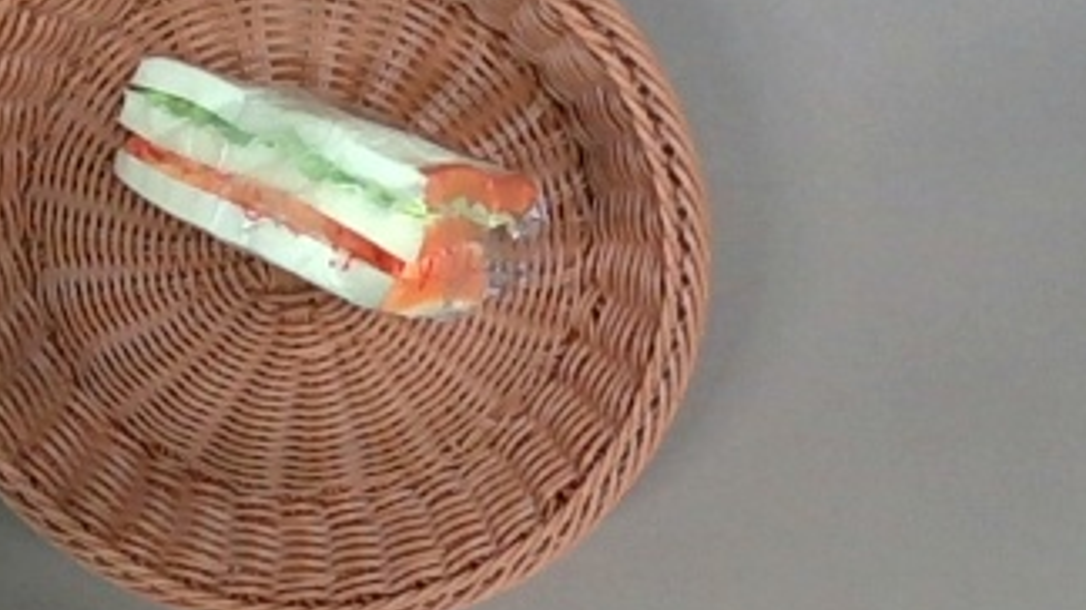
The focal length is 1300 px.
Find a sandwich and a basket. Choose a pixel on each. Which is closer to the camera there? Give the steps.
Sandwich: pixel (316, 182), depth ≈ 41.9 cm
Basket: pixel (299, 501), depth ≈ 53.0 cm
Comparison: 41.9 < 53.0
Answer: sandwich
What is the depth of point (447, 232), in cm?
41.2
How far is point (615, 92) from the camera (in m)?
0.438
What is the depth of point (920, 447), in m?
0.531
